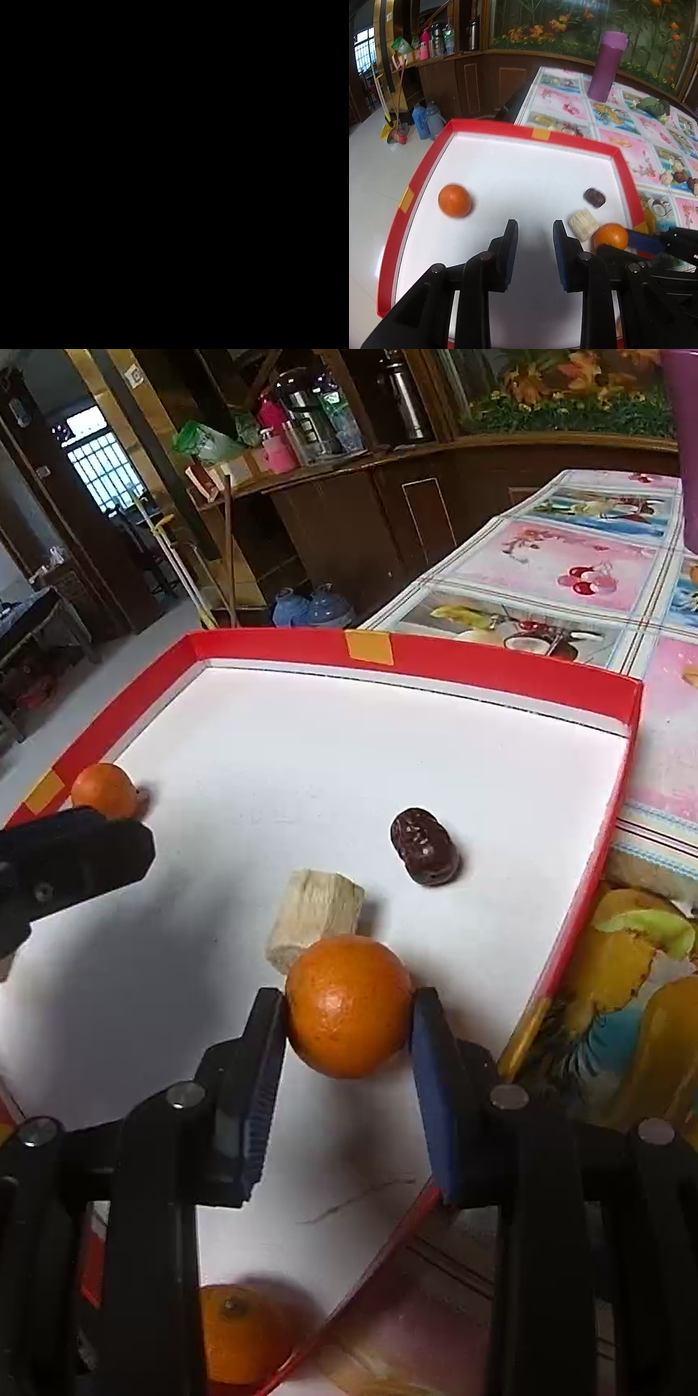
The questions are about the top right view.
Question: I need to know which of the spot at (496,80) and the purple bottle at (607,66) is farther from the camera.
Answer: the spot at (496,80)

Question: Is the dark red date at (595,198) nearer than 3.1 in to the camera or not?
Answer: no

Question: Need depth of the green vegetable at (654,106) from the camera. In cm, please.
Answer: 38.8 cm

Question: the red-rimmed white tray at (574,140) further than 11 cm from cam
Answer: yes

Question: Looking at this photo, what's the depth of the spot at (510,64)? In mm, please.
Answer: 1105 mm

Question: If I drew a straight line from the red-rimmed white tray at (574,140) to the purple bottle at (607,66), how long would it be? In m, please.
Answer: 0.287 m

